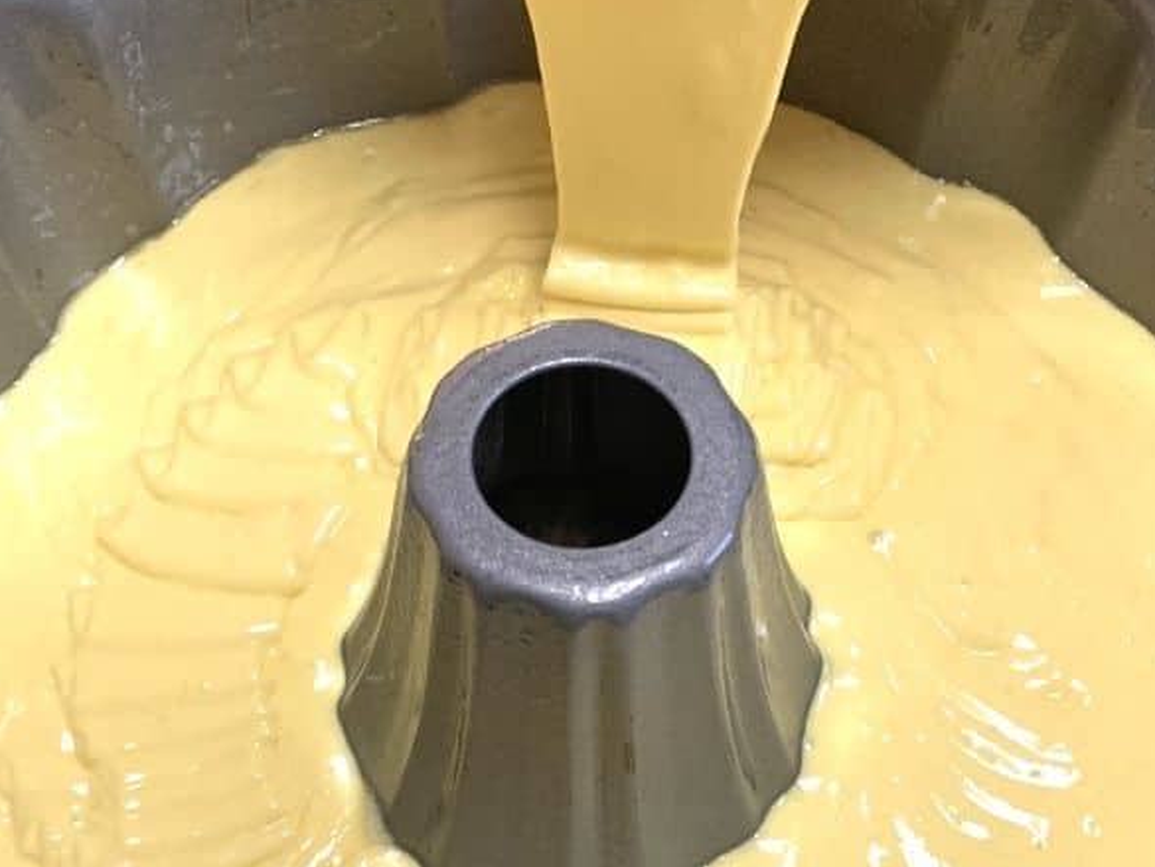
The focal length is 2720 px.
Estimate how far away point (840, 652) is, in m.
0.39
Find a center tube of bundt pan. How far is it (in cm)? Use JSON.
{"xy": [577, 630], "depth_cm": 33.9}
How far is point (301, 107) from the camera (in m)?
0.44
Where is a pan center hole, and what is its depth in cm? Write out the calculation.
Pixel: (581, 457)
Edge pixels: (472, 455), (688, 455)
Apparent size = 688 - 472 = 216 px
Actual size ~ 3.0 cm
Distance = focal length * actual size / apparent size = 2720 * 3.0 / 216 = 37.8 cm
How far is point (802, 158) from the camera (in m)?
0.44
